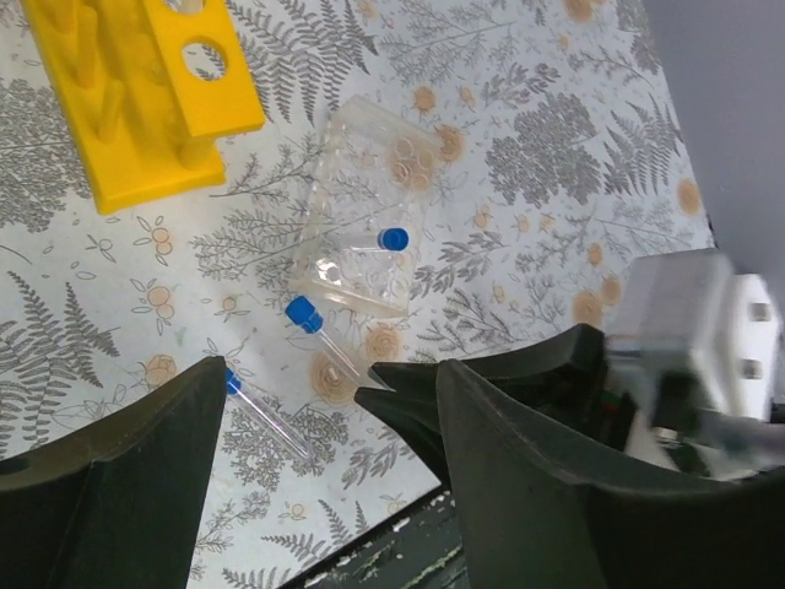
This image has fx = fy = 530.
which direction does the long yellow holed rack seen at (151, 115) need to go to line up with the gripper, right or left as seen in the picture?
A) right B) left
A

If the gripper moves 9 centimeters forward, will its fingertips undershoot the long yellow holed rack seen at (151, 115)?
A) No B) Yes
B

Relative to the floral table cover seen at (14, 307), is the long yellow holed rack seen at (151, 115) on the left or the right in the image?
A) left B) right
B

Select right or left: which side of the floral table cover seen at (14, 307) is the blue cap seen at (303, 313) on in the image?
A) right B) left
A

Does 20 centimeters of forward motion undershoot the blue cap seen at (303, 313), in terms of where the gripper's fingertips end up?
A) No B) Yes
A

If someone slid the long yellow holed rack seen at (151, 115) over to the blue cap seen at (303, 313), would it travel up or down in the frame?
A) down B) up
A

